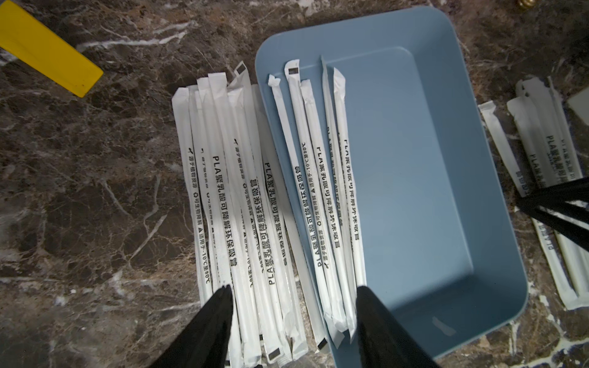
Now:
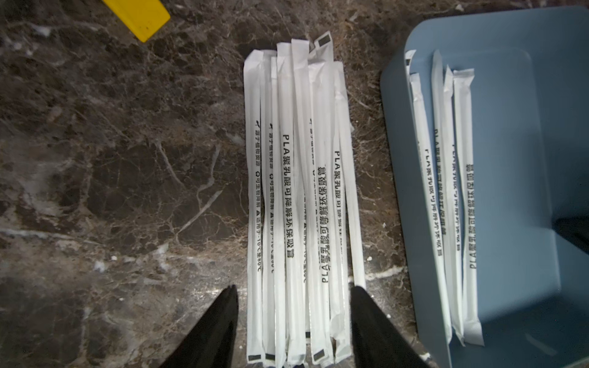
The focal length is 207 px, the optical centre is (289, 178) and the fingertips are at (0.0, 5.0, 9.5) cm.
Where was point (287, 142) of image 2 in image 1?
[217, 162]
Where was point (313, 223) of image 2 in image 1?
[250, 231]
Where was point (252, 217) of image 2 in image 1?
[196, 234]
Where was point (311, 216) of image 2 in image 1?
[248, 225]
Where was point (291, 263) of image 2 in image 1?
[235, 271]
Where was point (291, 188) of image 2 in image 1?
[227, 202]
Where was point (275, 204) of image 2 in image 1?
[214, 219]
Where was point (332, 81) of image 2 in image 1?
[252, 102]
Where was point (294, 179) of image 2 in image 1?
[230, 194]
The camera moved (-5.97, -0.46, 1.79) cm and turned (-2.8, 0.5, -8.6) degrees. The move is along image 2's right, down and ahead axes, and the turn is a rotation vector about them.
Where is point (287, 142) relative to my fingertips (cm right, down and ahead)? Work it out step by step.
In image 1: (217, 162)
Lens distortion: small
Corrected for the turn = (217, 162) rotated by (2.8, -0.5, 8.6) degrees = (219, 141)
Parallax in x = 219 - 287 = -68 px
Pixels from centre = 219 - 289 = -70 px
Depth = (focal length · move right - pixels from centre · move ahead) / parallax = (207 · (-5.97) - (-70) · 1.79) / (-68) = (-1235.79 - (-125.3)) / (-68) = -1110.49 / (-68) = 16.3 cm
Right of the camera ≈ -0.1 cm
Down from the camera ≈ -2.7 cm
Offset = (right, down, depth) - fingertips = (-0.1, -2.7, 16.3) - (0.0, 5.0, 9.5) = (-0.1, -7.7, 6.8) cm
Would the fingertips close on that exact spot? no
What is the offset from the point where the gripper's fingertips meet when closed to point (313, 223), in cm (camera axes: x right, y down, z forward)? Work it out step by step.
In image 1: (250, 231)
Lens distortion: small
Corrected for the turn = (250, 231) rotated by (2.8, -0.5, 8.6) degrees = (242, 214)
Parallax in x = 242 - 313 = -71 px
Pixels from centre = 242 - 289 = -47 px
Depth = (focal length · move right - pixels from centre · move ahead) / parallax = (207 · (-5.97) - (-47) · 1.79) / (-71) = (-1235.79 - (-84.13)) / (-71) = -1151.66 / (-71) = 16.2 cm
Right of the camera ≈ 1.9 cm
Down from the camera ≈ 3.3 cm
Offset = (right, down, depth) - fingertips = (1.9, 3.3, 16.2) - (0.0, 5.0, 9.5) = (1.9, -1.7, 6.7) cm
Would the fingertips close on that exact spot? no
